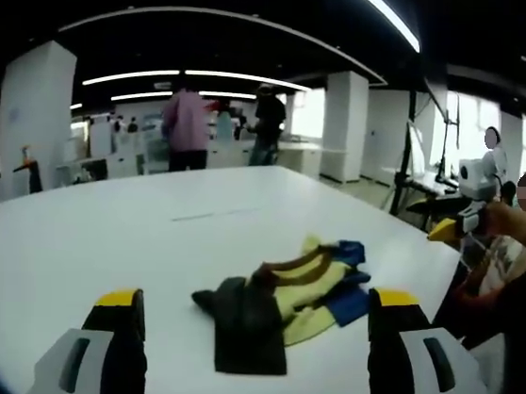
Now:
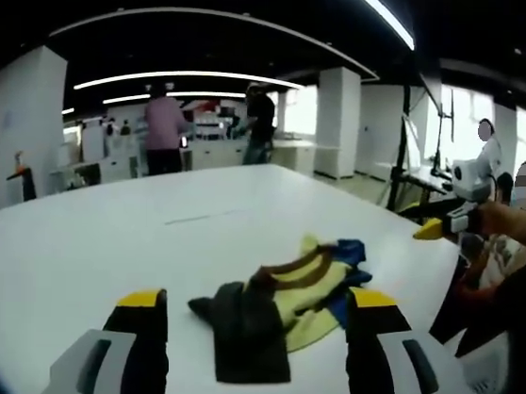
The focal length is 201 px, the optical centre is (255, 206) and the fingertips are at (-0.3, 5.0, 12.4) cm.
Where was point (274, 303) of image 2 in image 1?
[274, 298]
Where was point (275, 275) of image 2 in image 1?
[276, 272]
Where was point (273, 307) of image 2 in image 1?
[273, 302]
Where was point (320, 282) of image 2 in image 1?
[320, 280]
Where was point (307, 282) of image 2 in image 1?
[307, 279]
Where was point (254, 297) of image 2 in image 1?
[255, 292]
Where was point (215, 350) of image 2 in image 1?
[215, 341]
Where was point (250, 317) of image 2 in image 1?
[250, 311]
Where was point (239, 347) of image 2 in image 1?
[240, 339]
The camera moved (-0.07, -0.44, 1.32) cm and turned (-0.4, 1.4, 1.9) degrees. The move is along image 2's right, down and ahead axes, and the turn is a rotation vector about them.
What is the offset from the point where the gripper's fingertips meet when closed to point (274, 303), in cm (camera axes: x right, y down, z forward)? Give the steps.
Match in image 1: (274, 298)
Lens distortion: small
With the camera's turn undone = (274, 298) rotated by (0.4, -1.4, -1.9) degrees = (272, 296)
Shift in y = 296 - 303 = -7 px, too small to triangulate
Estimated depth ~ 25.1 cm
Right of the camera ~ 2.6 cm
Down from the camera ~ 13.2 cm
Offset = (right, down, depth) - fingertips = (2.6, 13.2, 25.1) - (-0.3, 5.0, 12.4) = (2.9, 8.2, 12.7) cm
Between the fingers? no
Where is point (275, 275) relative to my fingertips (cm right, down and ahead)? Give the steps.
Match in image 1: (276, 272)
Lens distortion: small
With the camera's turn undone = (276, 272) rotated by (0.4, -1.4, -1.9) degrees = (273, 270)
Shift in y = 270 - 275 = -5 px, too small to triangulate
Estimated depth ~ 30.1 cm
Right of the camera ~ 3.2 cm
Down from the camera ~ 10.8 cm
Offset = (right, down, depth) - fingertips = (3.2, 10.8, 30.1) - (-0.3, 5.0, 12.4) = (3.5, 5.8, 17.7) cm
Between the fingers? no
